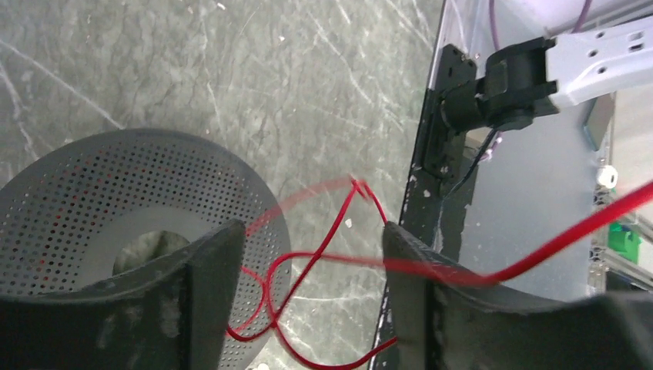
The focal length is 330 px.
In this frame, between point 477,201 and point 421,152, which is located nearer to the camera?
point 421,152

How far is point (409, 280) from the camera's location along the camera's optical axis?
0.327 ft

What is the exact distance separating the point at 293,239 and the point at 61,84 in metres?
0.241

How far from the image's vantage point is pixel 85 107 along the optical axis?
0.885 ft

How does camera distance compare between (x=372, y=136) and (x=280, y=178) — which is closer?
(x=280, y=178)

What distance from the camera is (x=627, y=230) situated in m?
0.740

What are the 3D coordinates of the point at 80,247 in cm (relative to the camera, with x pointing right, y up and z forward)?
(-15.5, -3.8, 20.7)

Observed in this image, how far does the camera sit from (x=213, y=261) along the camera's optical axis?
0.354ft

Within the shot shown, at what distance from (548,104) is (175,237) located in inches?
15.67

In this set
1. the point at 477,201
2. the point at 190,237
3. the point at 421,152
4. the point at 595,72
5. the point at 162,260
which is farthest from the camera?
the point at 477,201

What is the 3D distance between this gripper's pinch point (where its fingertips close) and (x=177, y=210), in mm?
133

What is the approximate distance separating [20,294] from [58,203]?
0.057 meters

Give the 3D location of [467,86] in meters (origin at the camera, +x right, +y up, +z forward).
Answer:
(0.185, 0.130, 0.430)

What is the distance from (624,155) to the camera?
82.7cm

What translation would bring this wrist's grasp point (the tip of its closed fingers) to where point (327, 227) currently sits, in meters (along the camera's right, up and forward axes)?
(0.008, -0.027, 0.224)

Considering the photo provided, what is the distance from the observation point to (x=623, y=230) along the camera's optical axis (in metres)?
0.734

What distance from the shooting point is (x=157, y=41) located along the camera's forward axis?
300 mm

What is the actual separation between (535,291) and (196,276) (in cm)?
63.0

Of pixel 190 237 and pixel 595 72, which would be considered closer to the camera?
pixel 190 237

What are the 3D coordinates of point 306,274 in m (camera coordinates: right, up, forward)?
(-0.020, -0.093, 0.357)

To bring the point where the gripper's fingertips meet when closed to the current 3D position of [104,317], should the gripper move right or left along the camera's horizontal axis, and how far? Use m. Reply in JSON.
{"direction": "left", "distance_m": 0.031}

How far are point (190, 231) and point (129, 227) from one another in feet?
0.128

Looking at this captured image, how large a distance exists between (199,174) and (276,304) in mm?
119

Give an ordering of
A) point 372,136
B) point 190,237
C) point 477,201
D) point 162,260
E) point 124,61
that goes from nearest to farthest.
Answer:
1. point 162,260
2. point 190,237
3. point 124,61
4. point 372,136
5. point 477,201

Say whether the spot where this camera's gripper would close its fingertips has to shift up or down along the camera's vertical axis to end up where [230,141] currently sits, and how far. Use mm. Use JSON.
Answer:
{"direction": "up", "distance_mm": 62}

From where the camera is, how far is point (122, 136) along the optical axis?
222 mm

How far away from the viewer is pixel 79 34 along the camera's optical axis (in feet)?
0.890
